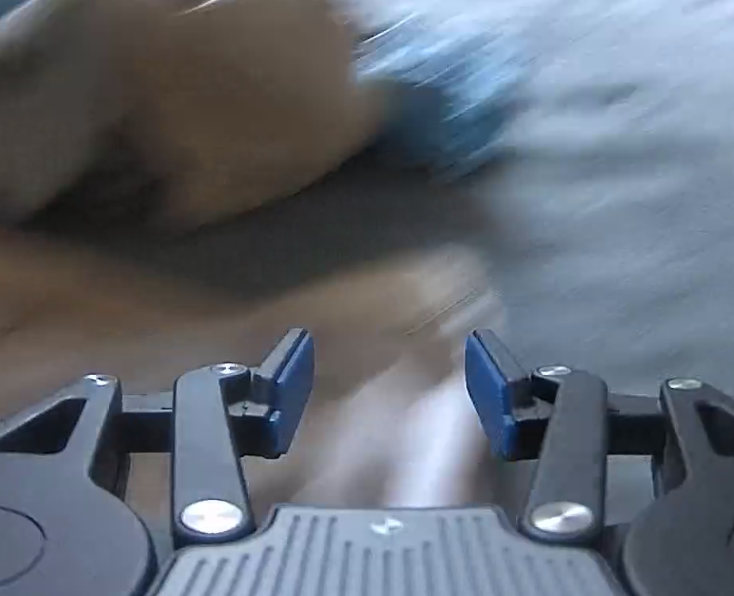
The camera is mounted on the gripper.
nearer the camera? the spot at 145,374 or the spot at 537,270 The spot at 145,374.
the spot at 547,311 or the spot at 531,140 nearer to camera The spot at 547,311.
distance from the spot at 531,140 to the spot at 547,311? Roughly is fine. 19 cm.
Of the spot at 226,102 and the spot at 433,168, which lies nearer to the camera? The spot at 226,102.
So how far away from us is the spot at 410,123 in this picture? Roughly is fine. 45 cm.
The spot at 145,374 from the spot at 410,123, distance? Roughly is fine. 28 cm.
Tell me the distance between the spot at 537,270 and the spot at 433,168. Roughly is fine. 14 cm.
